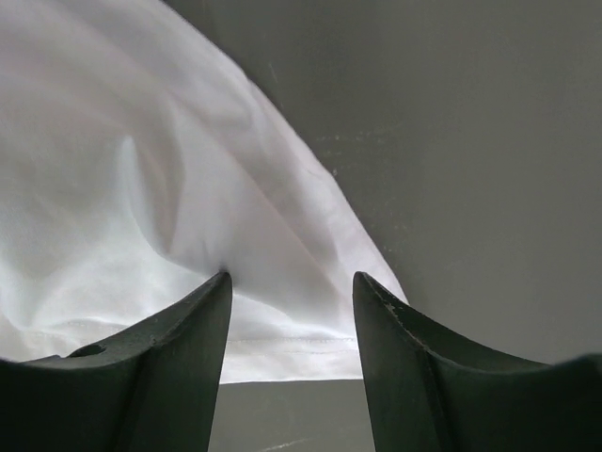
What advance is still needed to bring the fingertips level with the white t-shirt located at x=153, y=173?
Something like 24 millimetres.
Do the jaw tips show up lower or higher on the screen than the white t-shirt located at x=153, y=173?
In the shot, the jaw tips appear lower than the white t-shirt located at x=153, y=173.
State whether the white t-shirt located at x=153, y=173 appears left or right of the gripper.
left
